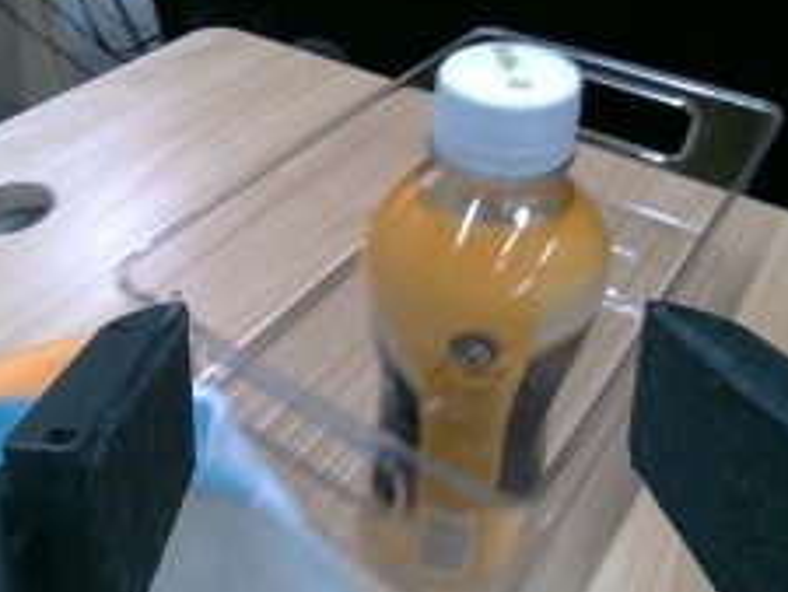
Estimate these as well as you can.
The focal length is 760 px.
Width across the white cap, please.
29 millimetres
Tell me the distance from the camera to the white cap.
152 millimetres
Estimate, in the real 3D scene, the distance from the white cap at (509,92) to the bottle at (488,236).
32 millimetres
